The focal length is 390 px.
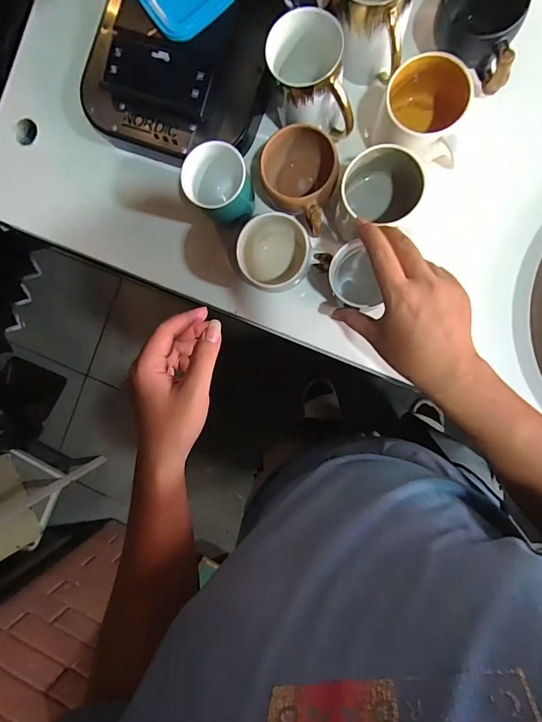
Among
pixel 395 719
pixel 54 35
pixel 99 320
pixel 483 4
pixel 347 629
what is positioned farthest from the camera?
pixel 99 320

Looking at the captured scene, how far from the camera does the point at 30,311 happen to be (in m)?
1.589

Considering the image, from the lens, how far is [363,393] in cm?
130.7

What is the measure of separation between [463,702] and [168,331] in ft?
0.962

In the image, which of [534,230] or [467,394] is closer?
[467,394]

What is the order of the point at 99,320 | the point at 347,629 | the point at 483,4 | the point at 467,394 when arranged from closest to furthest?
the point at 347,629 < the point at 467,394 < the point at 483,4 < the point at 99,320

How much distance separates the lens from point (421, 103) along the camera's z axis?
1.375 ft

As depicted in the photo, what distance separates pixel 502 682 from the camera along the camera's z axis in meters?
0.156

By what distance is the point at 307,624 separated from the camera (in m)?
0.204

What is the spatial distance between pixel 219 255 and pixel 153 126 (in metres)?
0.161

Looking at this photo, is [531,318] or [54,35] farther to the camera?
[54,35]

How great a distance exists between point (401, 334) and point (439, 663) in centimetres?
22.0

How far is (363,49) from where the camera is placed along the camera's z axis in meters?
0.389

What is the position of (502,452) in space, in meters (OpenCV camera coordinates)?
(0.188, 0.074, 0.313)

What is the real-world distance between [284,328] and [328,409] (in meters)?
0.972

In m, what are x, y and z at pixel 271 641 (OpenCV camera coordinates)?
(0.000, 0.145, 0.199)

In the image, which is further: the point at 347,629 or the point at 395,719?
the point at 347,629

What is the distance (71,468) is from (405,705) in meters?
1.580

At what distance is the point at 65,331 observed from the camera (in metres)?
1.556

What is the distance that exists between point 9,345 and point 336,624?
1.774m

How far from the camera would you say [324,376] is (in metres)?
1.352

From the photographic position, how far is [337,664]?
7.00 inches

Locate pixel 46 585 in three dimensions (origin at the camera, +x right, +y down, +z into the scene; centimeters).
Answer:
(-61.1, 61.1, 104.9)
